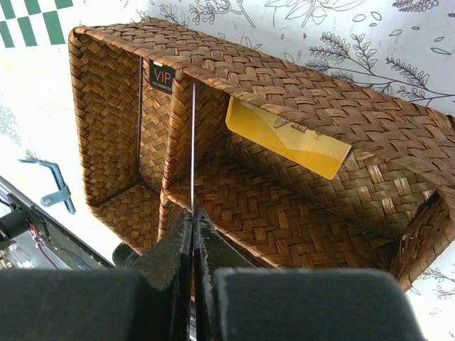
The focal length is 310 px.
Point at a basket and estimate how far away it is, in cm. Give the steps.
Pixel: (377, 218)
Edges: (251, 256), (278, 59)
Apparent size = √((278 - 251)² + (256 - 59)²) = 199 px
Physical size ≈ 12.9 cm
Distance = focal length × physical size / apparent size = 310 × 12.9 / 199 = 20.1 cm
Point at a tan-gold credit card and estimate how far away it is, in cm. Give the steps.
Pixel: (313, 149)
Edges: (227, 116), (341, 163)
Apparent size = √((341 - 227)² + (163 - 116)²) = 123 px
Physical size ≈ 8.7 cm
Distance = focal length × physical size / apparent size = 310 × 8.7 / 123 = 21.9 cm
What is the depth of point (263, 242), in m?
0.202
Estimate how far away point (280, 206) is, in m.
0.232
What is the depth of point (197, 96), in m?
0.199
